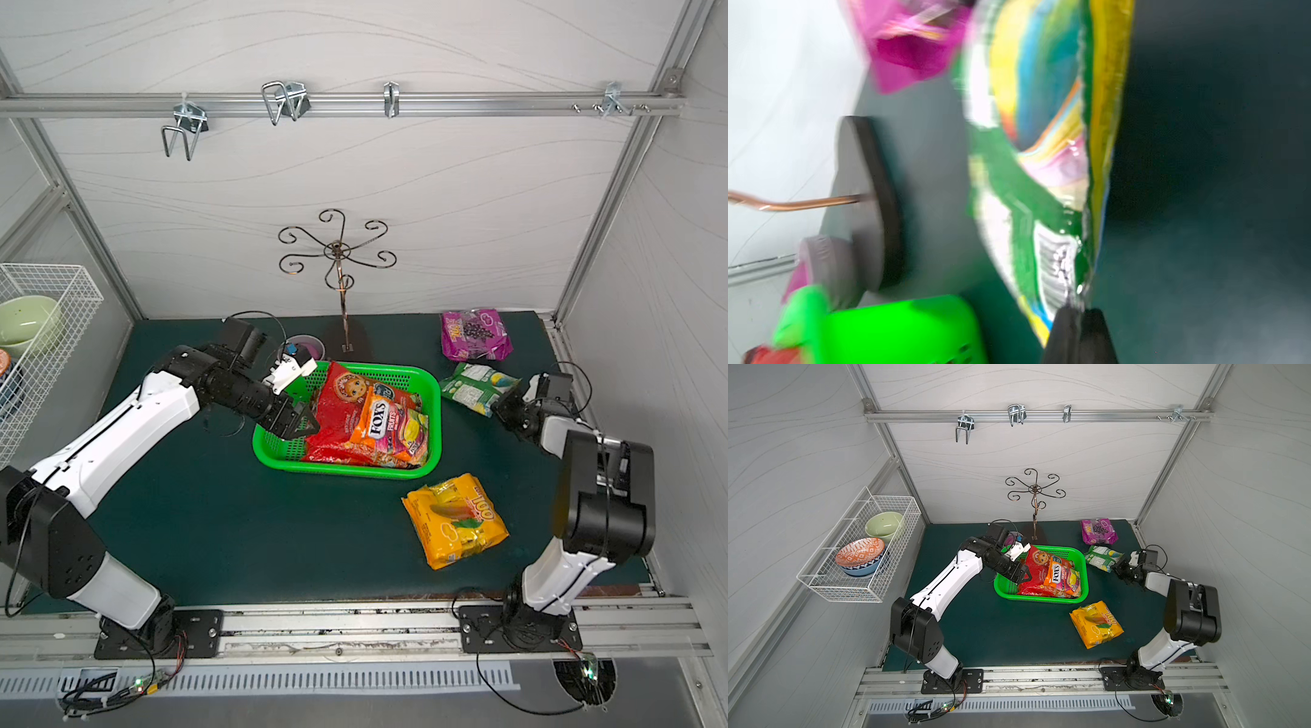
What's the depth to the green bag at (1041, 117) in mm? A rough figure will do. 97
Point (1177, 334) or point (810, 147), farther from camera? point (810, 147)
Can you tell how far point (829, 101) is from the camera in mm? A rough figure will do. 516
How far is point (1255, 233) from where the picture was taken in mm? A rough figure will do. 98
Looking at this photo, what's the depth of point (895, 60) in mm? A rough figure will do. 203
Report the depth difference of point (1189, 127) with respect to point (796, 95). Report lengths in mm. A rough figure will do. -380
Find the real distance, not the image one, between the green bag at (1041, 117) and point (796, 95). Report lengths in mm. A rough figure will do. 512
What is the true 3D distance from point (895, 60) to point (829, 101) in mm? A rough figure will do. 376
